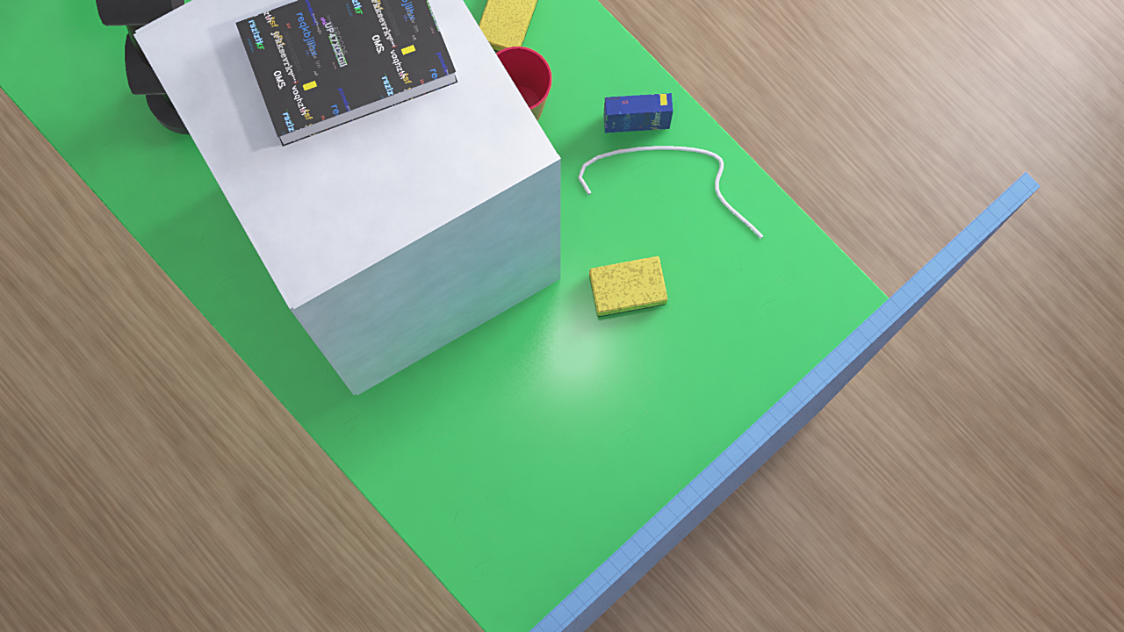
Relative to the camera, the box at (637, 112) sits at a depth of 7 ft.
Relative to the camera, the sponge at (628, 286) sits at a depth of 7 ft.
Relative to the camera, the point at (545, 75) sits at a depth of 7 ft.
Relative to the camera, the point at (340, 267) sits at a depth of 6 ft.
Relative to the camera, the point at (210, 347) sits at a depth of 10 ft.
